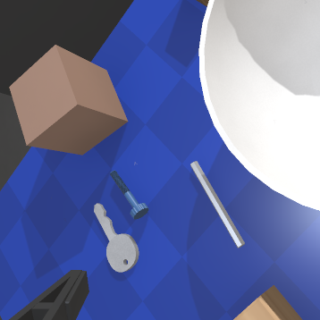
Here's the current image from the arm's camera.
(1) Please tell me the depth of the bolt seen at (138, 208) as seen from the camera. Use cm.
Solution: 23.4 cm, roughly.
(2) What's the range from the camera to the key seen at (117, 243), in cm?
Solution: Estimated at 25.0 cm.
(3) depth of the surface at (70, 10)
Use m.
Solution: Its depth is about 0.645 m.
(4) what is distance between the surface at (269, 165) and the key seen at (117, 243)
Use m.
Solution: Around 0.133 m.
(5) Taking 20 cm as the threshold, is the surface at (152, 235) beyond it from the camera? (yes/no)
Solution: Yes.
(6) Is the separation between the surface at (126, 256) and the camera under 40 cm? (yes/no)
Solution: Yes.
